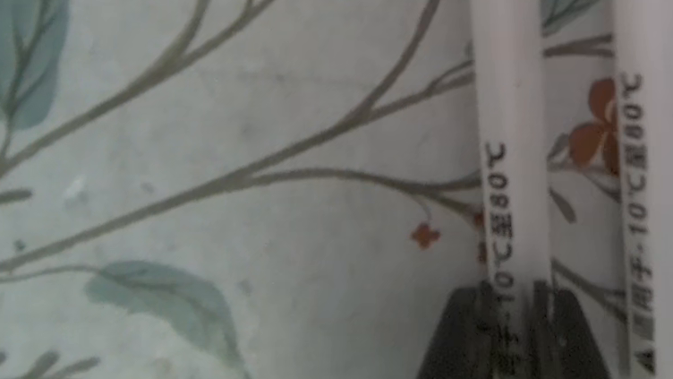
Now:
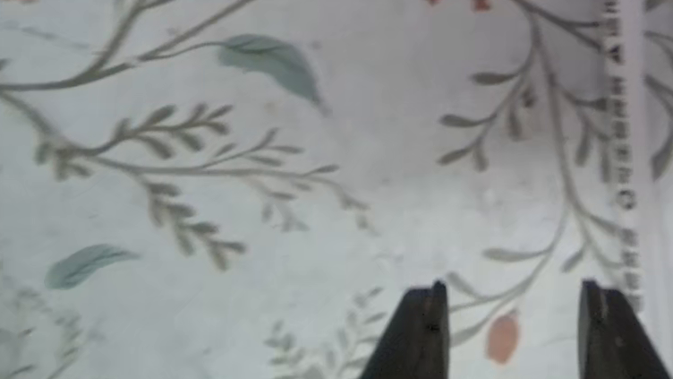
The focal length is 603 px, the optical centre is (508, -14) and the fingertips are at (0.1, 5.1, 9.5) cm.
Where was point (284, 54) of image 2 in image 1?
[194, 293]
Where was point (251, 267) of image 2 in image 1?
out of view
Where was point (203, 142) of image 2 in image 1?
out of view
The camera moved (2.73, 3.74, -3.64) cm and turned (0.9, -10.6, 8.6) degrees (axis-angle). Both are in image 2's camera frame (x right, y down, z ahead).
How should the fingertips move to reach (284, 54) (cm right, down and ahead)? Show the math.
Same point in image 1: (194, 293)
Lens distortion: small
With the camera's turn undone = (194, 293) rotated by (-0.9, 10.6, -8.6) degrees = (368, 317)
Disparity in y = 317 − 54 = 263 px
Pixels from centre = 317 − (-14) = 331 px
Depth = (focal length × move down − pixels from centre × move ahead) / disparity = (603 × 3.74 − 331 × (-3.64)) / 263 = (2255.22 − (-1204.84)) / 263 = 3460.06 / 263 = 13.2 cm
Right of the camera = (x − centre x) × depth / focal length = (284 − 508) × 13.2 / 603 = -4.9 cm
Down from the camera = (y − centre y) × depth / focal length = (54 − (-14)) × 13.2 / 603 = 1.5 cm
From the fingertips = (right, down, depth) − fingertips = (-4.9, 1.5, 13.2) − (0.1, 5.1, 9.5) = (-5.0, -3.6, 3.7) cm
Between the fingers? no
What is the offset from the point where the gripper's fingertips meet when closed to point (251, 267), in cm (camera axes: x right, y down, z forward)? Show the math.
Same point in image 1: out of view, so can't triangulate
Estimated depth ≈ 14.1 cm
Right of the camera ≈ -6.0 cm
Down from the camera ≈ 6.1 cm
From the fingertips = (right, down, depth) − fingertips = (-6.0, 6.1, 14.1) − (0.1, 5.1, 9.5) = (-6.1, 1.0, 4.6) cm
Between the fingers? no
